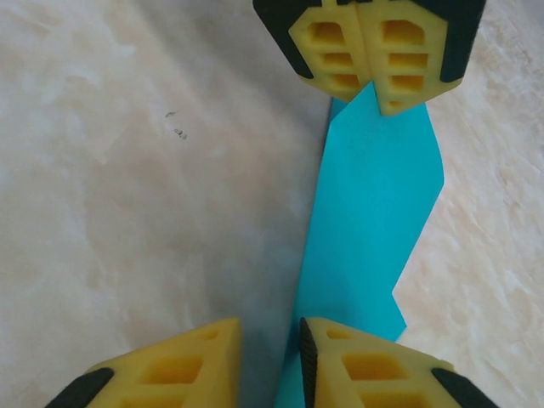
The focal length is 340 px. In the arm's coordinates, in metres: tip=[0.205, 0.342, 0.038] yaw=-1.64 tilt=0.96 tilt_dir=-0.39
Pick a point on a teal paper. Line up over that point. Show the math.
Teal paper: pixel (354, 269)
Spot straight below the gripper: (237, 340)
Offset right in the picture ≈ 0.042 m
Offset up in the picture ≈ 0.026 m
Picture right, in the arm's axes = (cos(yaw), sin(yaw)) = (cos(-1.64), sin(-1.64)) = (-0.069, -0.998)
Picture up, in the arm's axes = (-sin(yaw), cos(yaw)) = (0.998, -0.069)
Move = offset right × picture right + offset up × picture up = 0.042 × (-0.069, -0.998) + 0.026 × (0.998, -0.069) = (0.023, -0.044) m
Target = tip + move = (0.205, 0.342) + (0.023, -0.044) = (0.228, 0.298) m
Distance to move = √(0.023² + (-0.044)²) = 0.050 m
Already lined up (within 0.02 m)? 0.050 ≥ 0.02, so no
